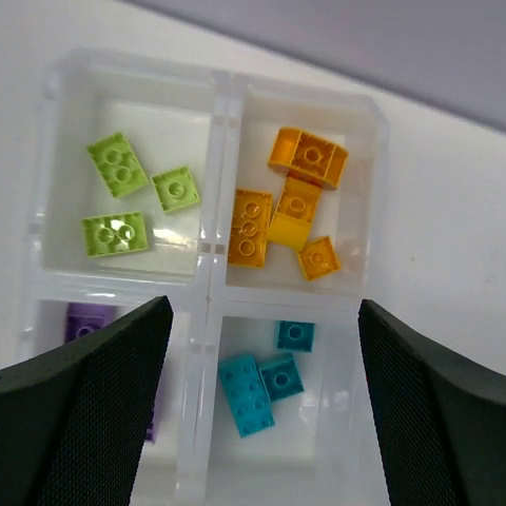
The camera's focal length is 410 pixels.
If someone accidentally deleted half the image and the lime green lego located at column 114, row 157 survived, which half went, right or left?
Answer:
right
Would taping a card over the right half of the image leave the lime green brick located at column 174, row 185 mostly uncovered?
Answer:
yes
